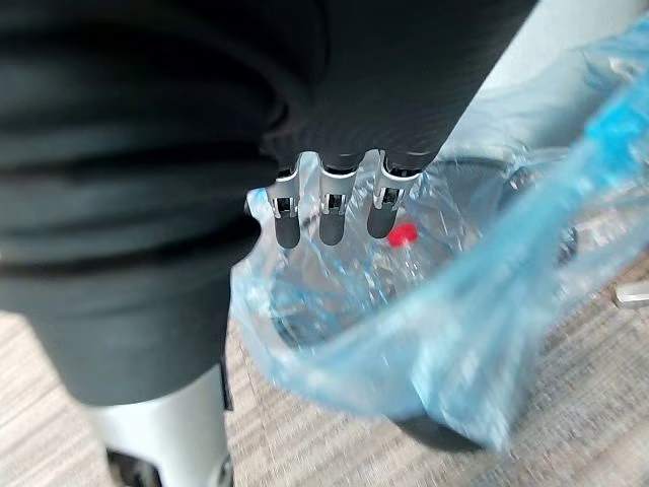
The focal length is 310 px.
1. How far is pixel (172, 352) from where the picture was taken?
62 mm
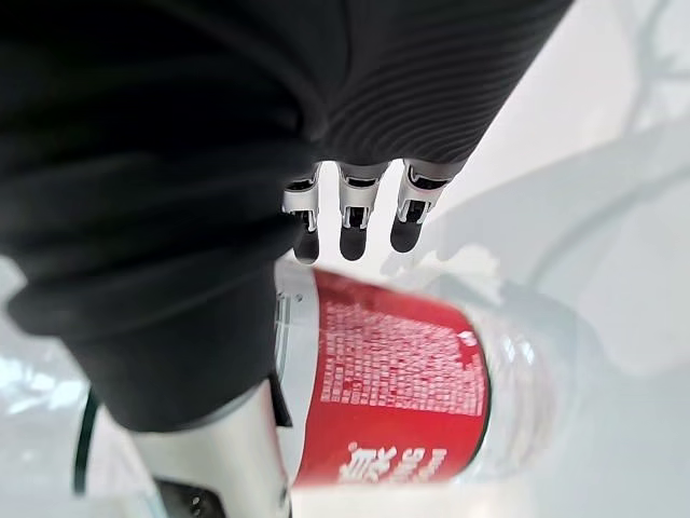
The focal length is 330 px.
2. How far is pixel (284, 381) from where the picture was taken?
82 mm
